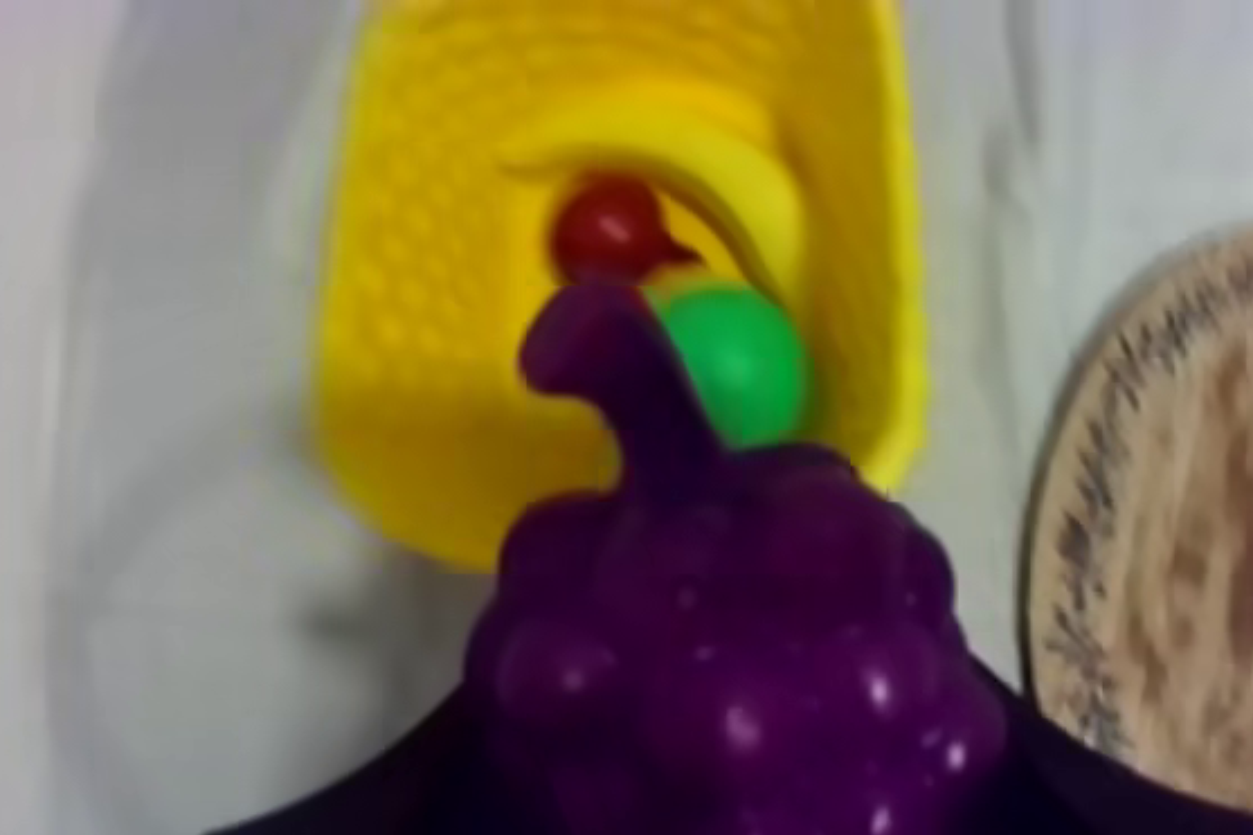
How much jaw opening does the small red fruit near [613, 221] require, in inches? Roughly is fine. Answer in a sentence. The width across the small red fruit near [613, 221] works out to 2 in.
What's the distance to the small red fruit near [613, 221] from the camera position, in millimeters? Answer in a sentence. The small red fruit near [613, 221] is at a depth of 355 mm.
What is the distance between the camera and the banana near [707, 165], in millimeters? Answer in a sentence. The camera sees the banana near [707, 165] at a depth of 372 mm.
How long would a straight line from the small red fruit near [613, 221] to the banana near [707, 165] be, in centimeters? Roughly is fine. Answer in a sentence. As the crow flies, the small red fruit near [613, 221] to the banana near [707, 165] is 5 cm.
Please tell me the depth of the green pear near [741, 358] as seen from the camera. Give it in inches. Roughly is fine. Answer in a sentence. The depth of the green pear near [741, 358] is 13 in.
